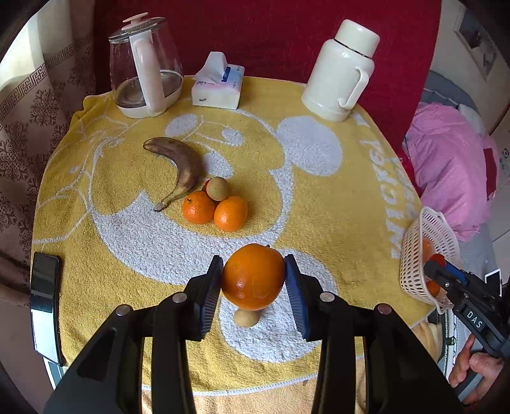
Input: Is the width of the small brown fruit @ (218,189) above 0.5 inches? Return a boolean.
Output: true
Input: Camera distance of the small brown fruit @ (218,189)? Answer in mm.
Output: The small brown fruit @ (218,189) sits about 220 millimeters away.
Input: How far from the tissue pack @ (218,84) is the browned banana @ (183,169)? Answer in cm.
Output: Close to 19.2 centimeters.
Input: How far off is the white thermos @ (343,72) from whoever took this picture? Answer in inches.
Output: The depth is 11.3 inches.
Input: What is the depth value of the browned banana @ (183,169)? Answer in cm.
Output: Around 24.9 centimeters.
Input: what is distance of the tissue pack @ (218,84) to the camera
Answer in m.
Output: I'd say 0.310 meters.
